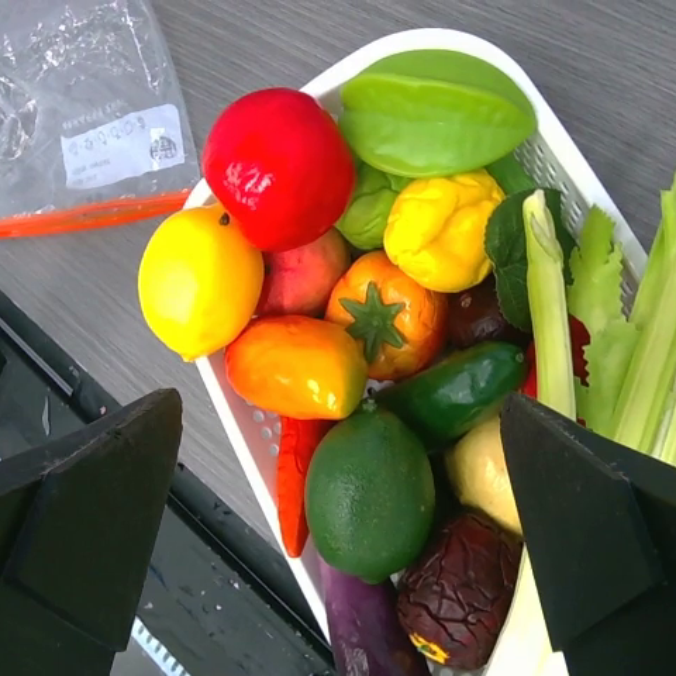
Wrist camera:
The green fruit at pixel (369, 479) and the food at pixel (195, 252) are 14.6 centimetres apart.
To fit around the green fruit at pixel (369, 479), the fingers should spread 7.1 centimetres.
The green fruit at pixel (369, 479) is at a depth of 26.2 centimetres.
From the viewpoint of this photo, the food at pixel (195, 252) is 28.8 centimetres away.
